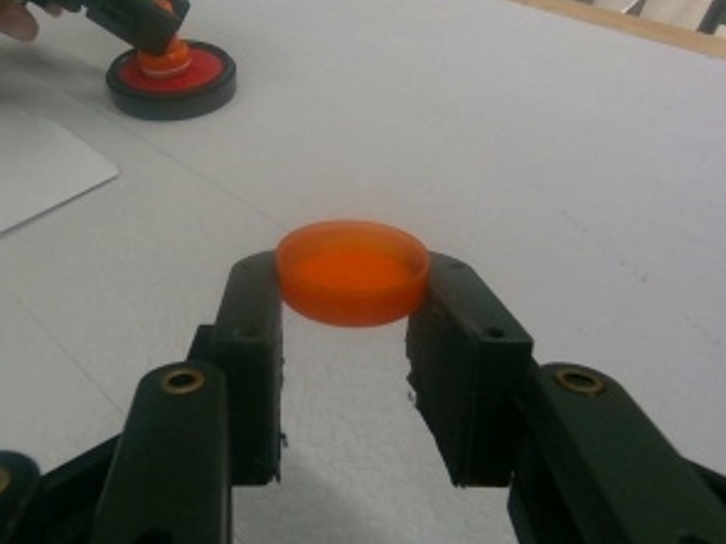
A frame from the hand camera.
Straight-line distance, point (70, 217) to point (188, 183) (inches)? 2.0
Is point (188, 183) farther from the camera than point (318, 328)? True or false? True
What is the depth value of point (62, 193) (inches)? 8.5
How far is point (259, 523) located from point (62, 193) (inches)? 6.4
Please estimate how far point (318, 328) lies from point (552, 267). Answer in inches. 3.7
